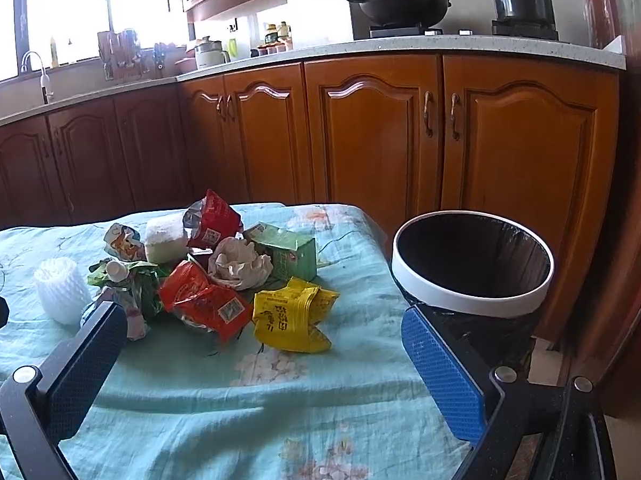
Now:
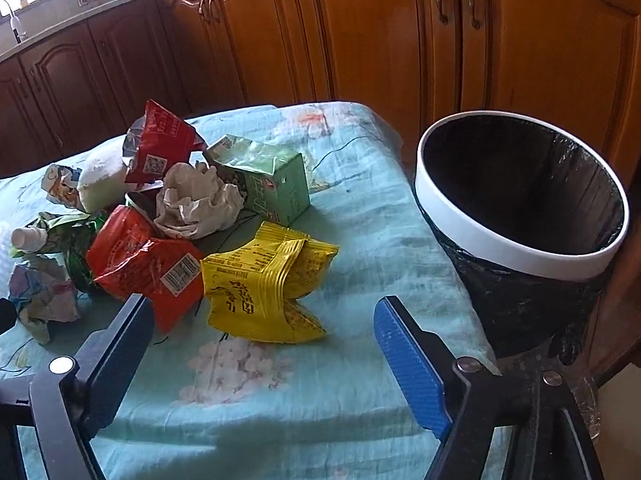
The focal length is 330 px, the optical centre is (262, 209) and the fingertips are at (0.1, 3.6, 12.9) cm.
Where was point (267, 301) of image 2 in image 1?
[297, 319]
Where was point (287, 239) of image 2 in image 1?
[307, 287]
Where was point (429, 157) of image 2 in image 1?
[402, 244]
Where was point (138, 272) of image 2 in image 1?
[204, 304]
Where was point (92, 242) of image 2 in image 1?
[160, 284]
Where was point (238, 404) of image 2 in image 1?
[276, 383]
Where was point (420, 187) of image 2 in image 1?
[395, 264]
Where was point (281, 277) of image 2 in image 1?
[307, 304]
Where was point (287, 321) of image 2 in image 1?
[308, 334]
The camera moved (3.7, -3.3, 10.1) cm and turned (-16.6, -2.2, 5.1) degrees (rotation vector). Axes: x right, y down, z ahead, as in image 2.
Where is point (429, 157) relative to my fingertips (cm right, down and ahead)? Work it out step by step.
In image 1: (402, 244)
Lens distortion: too large to triangulate
Estimated depth ≈ 23.8 cm
Right of the camera ≈ 13.4 cm
Down from the camera ≈ -4.2 cm
Offset = (right, down, depth) - fingertips = (13.4, -4.2, 23.8) - (0.1, 3.6, 12.9) = (13.3, -7.8, 10.9) cm
Between the fingers? no
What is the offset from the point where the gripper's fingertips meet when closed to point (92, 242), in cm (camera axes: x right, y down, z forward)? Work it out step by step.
In image 1: (160, 284)
Lens distortion: too large to triangulate
Estimated depth ≈ 21.3 cm
Right of the camera ≈ -12.1 cm
Down from the camera ≈ 2.4 cm
Offset = (right, down, depth) - fingertips = (-12.1, 2.4, 21.3) - (0.1, 3.6, 12.9) = (-12.2, -1.2, 8.4) cm
Between the fingers? no
